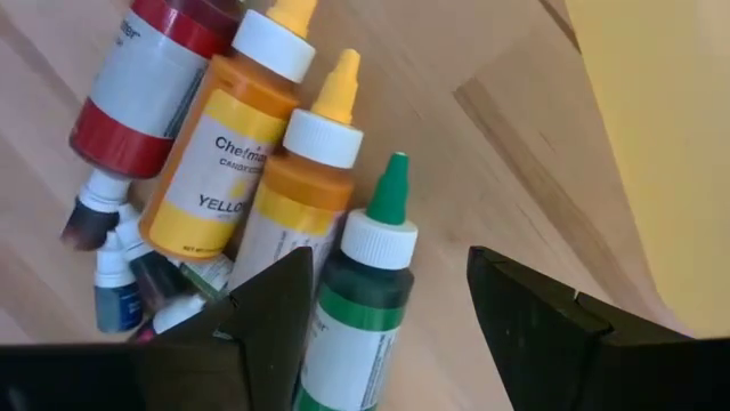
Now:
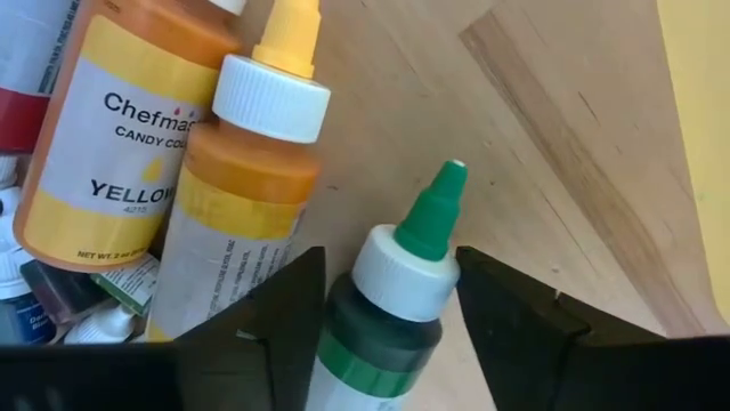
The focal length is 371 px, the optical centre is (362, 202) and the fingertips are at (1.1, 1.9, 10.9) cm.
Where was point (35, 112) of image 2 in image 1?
[160, 149]
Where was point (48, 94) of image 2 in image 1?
[171, 137]
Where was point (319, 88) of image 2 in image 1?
[355, 130]
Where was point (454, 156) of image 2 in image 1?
[451, 180]
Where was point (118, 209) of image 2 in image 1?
[213, 216]
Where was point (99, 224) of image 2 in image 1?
[199, 226]
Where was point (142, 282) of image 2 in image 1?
[218, 273]
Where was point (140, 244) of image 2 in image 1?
[221, 244]
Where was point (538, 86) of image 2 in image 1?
[512, 129]
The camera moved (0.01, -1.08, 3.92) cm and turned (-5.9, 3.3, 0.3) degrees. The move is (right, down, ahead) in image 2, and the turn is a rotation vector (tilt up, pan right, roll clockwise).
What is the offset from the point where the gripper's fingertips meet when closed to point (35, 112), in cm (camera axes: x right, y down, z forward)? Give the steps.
Same point in image 1: (160, 149)
Lens distortion: small
Without the rotation = (160, 149) rotated by (5.9, -3.3, -0.3) degrees = (126, 108)
Shift in x = 126 − 35 = 91 px
Pixels from centre = 126 − 362 = -236 px
Depth = (focal length × move right − pixels from centre × move ahead) / shift = (371 × 0.01 − (-236) × 3.92) / 91 = (3.71 − (-925.12)) / 91 = 928.83 / 91 = 10.2 cm
Right of the camera = (x − centre x) × depth / focal length = (35 − 362) × 10.2 / 371 = -9.0 cm
Down from the camera = (y − centre y) × depth / focal length = (112 − 202) × 10.2 / 371 = -2.5 cm
From the fingertips = (right, down, depth) − fingertips = (-9.0, -2.5, 10.2) − (1.1, 1.9, 10.9) = (-10.1, -4.4, -0.7) cm
If I closed now, would that point be between the fingertips? no
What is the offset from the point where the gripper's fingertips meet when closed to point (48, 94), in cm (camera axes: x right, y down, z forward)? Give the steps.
Same point in image 1: (171, 137)
Lens distortion: small
Without the rotation = (171, 137) rotated by (5.9, -3.3, -0.3) degrees = (138, 95)
Shift in x = 138 − 48 = 90 px
Pixels from centre = 138 − 362 = -224 px
Depth = (focal length × move right − pixels from centre × move ahead) / shift = (371 × 0.01 − (-224) × 3.92) / 90 = (3.71 − (-878.08)) / 90 = 881.79 / 90 = 9.8 cm
Right of the camera = (x − centre x) × depth / focal length = (48 − 362) × 9.8 / 371 = -8.3 cm
Down from the camera = (y − centre y) × depth / focal length = (94 − 202) × 9.8 / 371 = -2.9 cm
From the fingertips = (right, down, depth) − fingertips = (-8.3, -2.9, 9.8) − (1.1, 1.9, 10.9) = (-9.4, -4.8, -1.1) cm
If I closed now, would that point be between the fingertips? no
